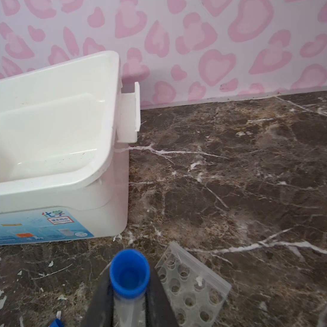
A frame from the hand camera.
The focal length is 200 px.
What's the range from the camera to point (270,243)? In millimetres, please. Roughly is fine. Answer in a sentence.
From the look of it, point (270,243) is 284 millimetres from the camera.
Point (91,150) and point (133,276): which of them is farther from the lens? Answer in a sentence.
In this photo, of point (91,150) and point (133,276), the more distant one is point (91,150).
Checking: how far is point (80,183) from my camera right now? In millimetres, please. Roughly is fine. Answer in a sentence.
Relative to the camera, point (80,183) sits at a depth of 154 millimetres.
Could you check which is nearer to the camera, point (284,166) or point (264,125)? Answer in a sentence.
Between point (284,166) and point (264,125), the one that comes first in depth is point (284,166).
